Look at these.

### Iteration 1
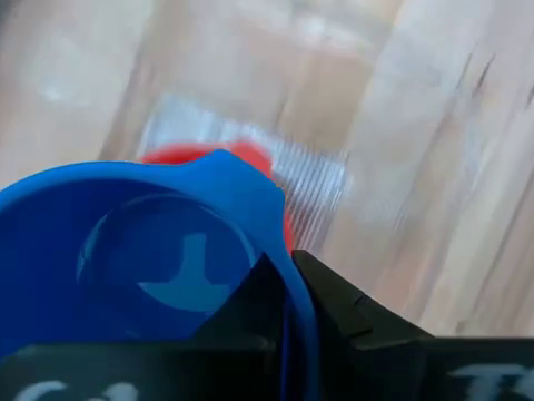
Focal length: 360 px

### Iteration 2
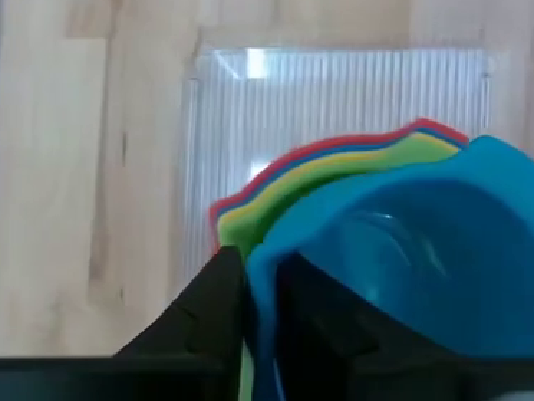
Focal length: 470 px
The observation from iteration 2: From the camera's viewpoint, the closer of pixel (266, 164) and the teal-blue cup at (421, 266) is the teal-blue cup at (421, 266).
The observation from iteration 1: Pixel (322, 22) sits 20.4 cm from the camera.
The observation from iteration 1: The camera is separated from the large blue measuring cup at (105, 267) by 13.4 cm.
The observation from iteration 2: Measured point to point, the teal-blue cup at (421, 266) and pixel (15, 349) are 19.1 cm apart.
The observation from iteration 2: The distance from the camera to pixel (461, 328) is 12.1 cm.
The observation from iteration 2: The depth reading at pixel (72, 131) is 20.8 cm.
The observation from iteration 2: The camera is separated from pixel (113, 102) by 20.4 cm.
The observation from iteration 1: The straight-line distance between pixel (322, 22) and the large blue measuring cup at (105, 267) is 17.1 cm.
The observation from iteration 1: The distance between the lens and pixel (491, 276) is 19.6 cm.
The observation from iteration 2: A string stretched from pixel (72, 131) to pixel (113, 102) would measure 2.5 cm.
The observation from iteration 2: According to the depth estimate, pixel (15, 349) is 21.3 cm from the camera.
